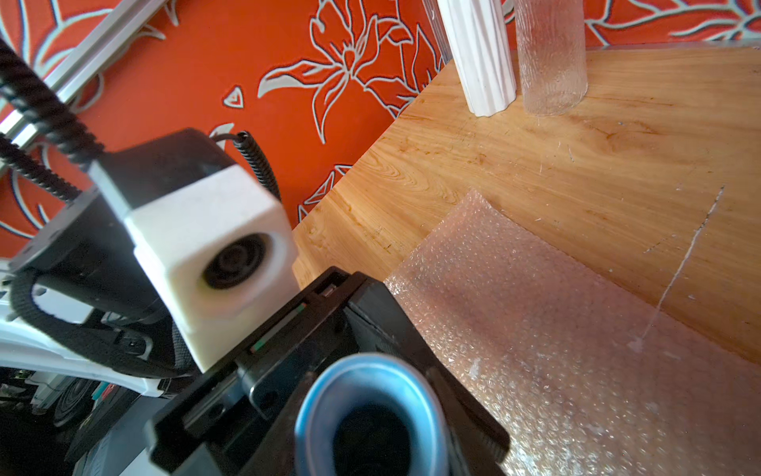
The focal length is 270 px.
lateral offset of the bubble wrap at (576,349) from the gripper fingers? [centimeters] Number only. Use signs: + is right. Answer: 19.3
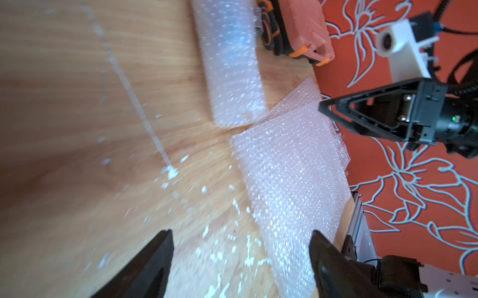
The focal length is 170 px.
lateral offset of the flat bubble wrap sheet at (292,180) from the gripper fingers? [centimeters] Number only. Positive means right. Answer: 10.1
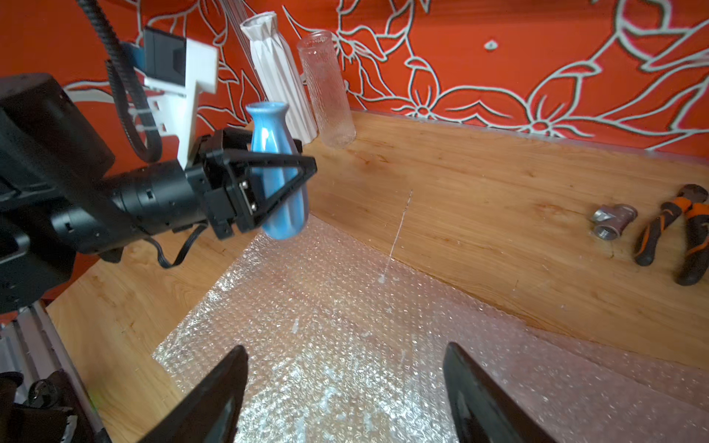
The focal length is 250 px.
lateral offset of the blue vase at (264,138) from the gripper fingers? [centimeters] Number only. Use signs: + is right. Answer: -7.9
